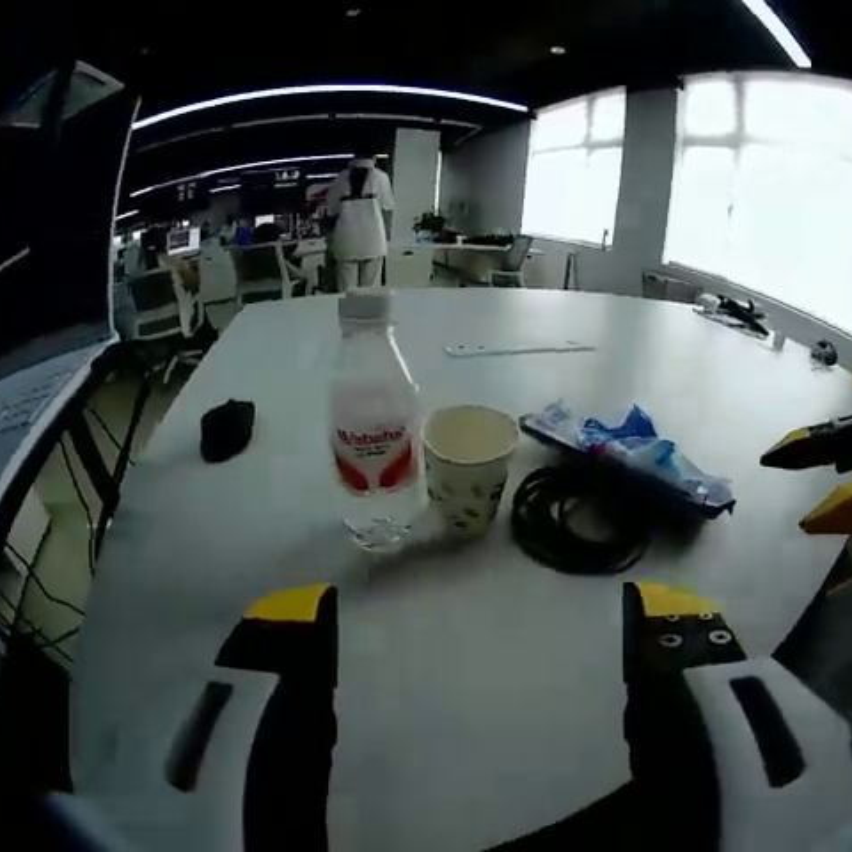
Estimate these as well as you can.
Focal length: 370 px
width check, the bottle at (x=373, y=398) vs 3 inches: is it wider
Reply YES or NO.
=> NO.
